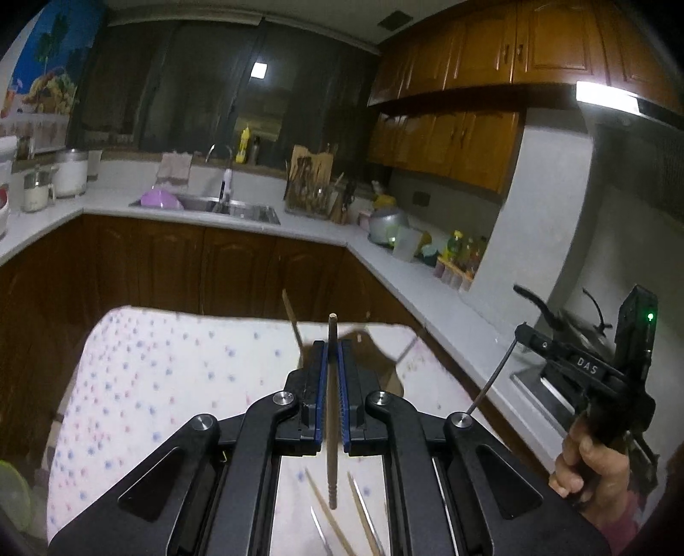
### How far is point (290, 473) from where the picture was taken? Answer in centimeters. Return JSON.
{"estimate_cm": 29.6}

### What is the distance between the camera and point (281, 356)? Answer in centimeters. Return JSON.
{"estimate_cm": 51.9}

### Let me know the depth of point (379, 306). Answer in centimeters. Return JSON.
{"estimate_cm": 101.5}

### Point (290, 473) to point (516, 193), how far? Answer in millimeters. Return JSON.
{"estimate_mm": 1077}

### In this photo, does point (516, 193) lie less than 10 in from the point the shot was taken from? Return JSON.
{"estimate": false}

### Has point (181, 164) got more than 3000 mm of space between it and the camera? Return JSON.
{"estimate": false}

